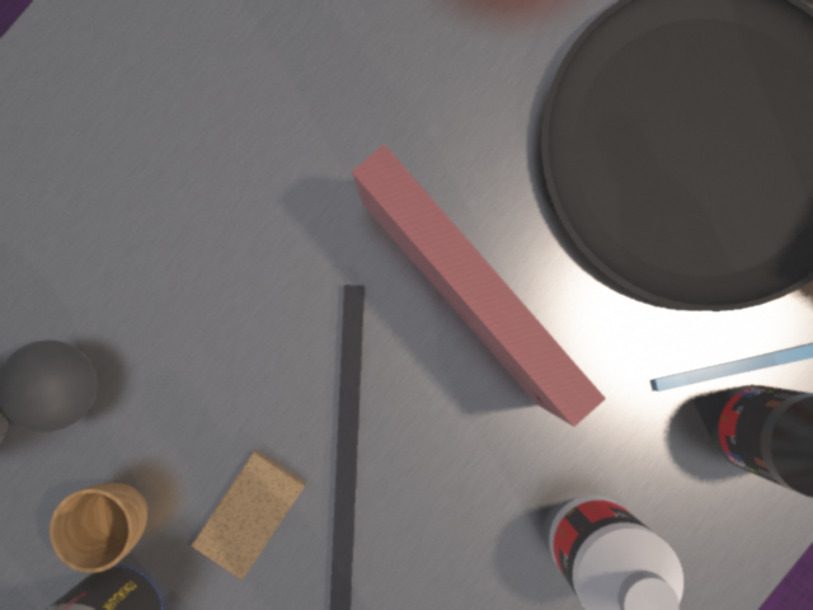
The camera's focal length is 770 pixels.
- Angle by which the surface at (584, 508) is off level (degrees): 90 deg
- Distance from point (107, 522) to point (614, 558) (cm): 34.7 centimetres
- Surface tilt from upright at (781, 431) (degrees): 34 deg
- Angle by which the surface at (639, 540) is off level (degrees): 54 deg
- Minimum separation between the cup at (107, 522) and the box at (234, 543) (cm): 3.4 centimetres
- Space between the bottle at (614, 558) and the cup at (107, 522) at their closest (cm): 28.0 centimetres
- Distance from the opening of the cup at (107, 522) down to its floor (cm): 4.9 centimetres
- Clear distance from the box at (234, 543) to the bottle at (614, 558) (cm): 17.7 centimetres
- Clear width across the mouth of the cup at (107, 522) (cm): 4.9 centimetres
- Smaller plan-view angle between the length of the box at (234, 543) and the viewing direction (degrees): 30 deg
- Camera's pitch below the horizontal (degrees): 88 deg
